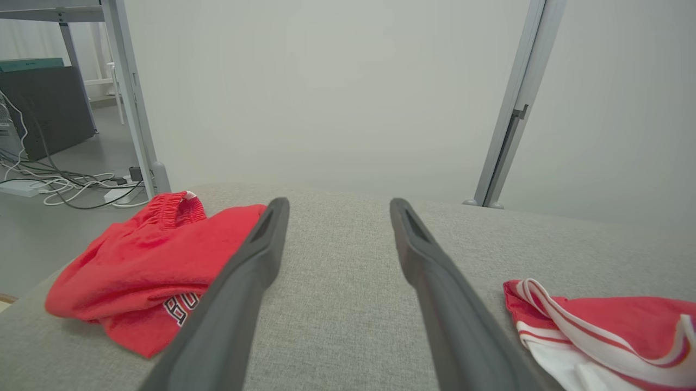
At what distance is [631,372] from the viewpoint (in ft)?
0.514

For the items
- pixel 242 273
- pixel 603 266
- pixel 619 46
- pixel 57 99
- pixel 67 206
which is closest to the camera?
pixel 242 273

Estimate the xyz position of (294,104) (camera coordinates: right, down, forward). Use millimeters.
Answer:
(-140, -218, 701)

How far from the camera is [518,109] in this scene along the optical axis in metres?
0.628

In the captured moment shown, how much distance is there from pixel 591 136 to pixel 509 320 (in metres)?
0.642

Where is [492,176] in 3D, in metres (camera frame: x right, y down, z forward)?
(0.392, -0.027, 0.716)

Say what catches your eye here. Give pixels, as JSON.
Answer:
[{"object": "floor", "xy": [32, 238]}]

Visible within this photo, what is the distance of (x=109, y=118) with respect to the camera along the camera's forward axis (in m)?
2.215

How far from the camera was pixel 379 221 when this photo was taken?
0.373 metres

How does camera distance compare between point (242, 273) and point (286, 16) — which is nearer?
point (242, 273)

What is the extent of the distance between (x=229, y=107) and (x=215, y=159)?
6.96 inches

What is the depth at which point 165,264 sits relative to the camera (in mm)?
199

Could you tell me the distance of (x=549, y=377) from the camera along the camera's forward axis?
0.587ft

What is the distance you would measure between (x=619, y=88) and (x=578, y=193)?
0.878 ft

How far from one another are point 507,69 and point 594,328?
1.919ft

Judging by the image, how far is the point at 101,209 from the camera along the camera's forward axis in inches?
40.73

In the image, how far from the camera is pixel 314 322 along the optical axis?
0.729 feet

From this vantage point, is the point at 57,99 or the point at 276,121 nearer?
the point at 276,121
